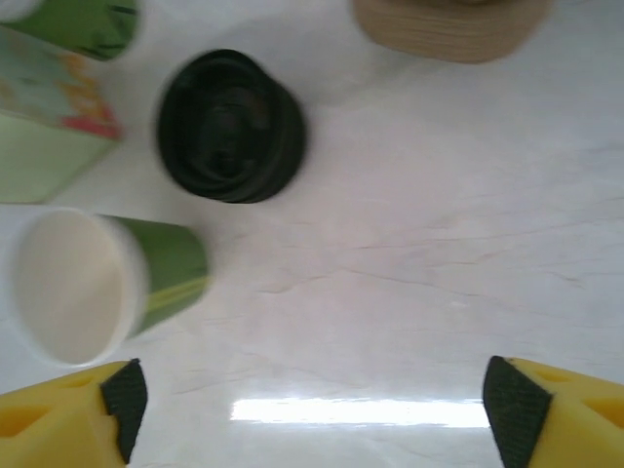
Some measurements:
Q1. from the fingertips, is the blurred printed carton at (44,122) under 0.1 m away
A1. no

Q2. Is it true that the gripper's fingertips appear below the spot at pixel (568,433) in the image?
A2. no

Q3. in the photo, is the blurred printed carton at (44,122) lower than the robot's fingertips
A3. no

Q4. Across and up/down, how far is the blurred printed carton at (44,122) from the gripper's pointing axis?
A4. 0.185 m left / 0.027 m up

